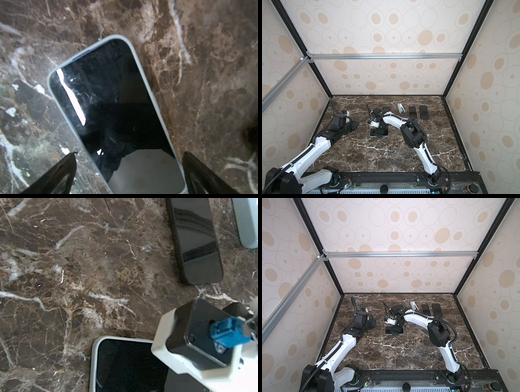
Q1. Tell me the distance from the viewpoint to the surface at column 40, row 340.
A1. About 23.4 centimeters.

Q2. Which is nearer to the camera, would you say: the surface at column 164, row 284 or the pale blue-grey phone case @ column 92, row 385?
A2. The pale blue-grey phone case @ column 92, row 385.

Q3. Estimate the real-world distance between the pale blue-grey phone case @ column 92, row 385 and the surface at column 159, row 198.
A3. About 23.4 centimeters.

Q4. How much distance separates the camera from the surface at column 116, row 375?
A4. About 26.6 centimeters.

Q5. What is the true 3D distance from the surface at column 164, row 284 to the surface at column 8, row 219?
A5. About 19.1 centimeters.

Q6. What is the true 3D distance from the surface at column 8, row 242 to the surface at column 116, row 375?
A6. About 15.8 centimeters.

Q7. Which has the larger distance to the camera, the surface at column 8, row 219 or the surface at column 159, row 198?
A7. The surface at column 159, row 198.

